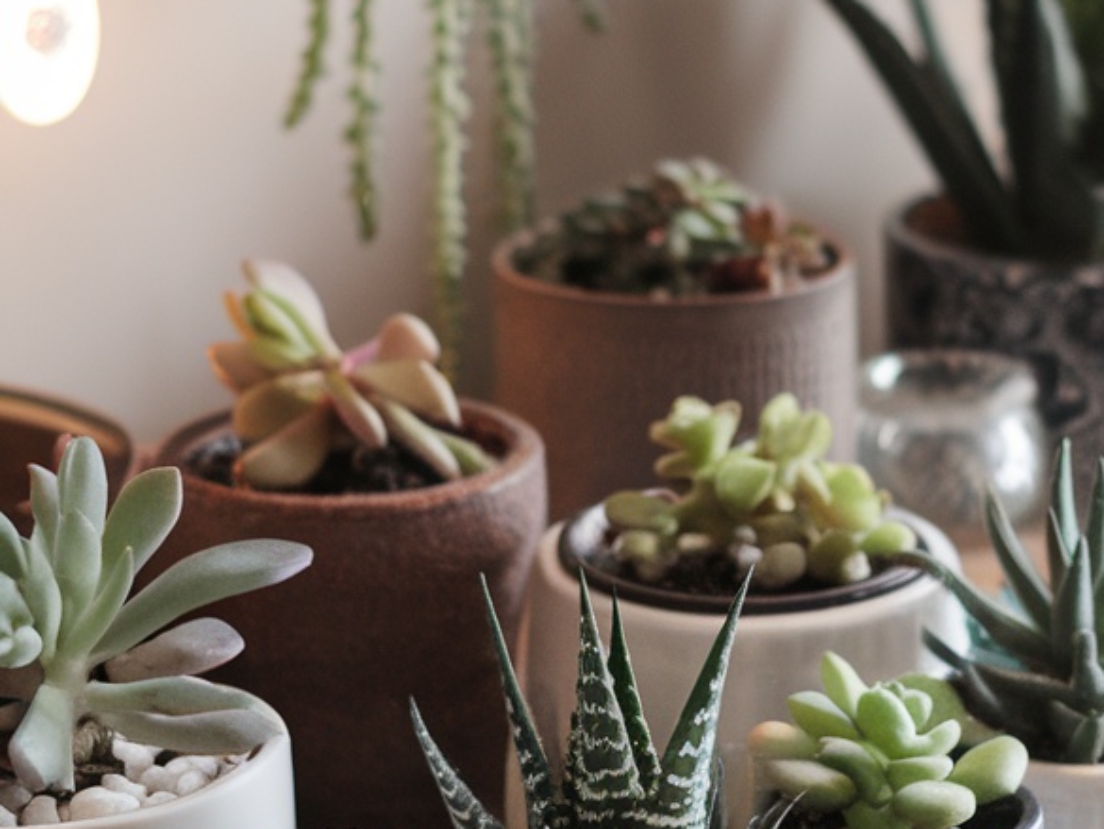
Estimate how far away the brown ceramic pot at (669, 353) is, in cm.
97.5
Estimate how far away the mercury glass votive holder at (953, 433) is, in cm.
108.3
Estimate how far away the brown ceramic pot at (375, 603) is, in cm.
79.4
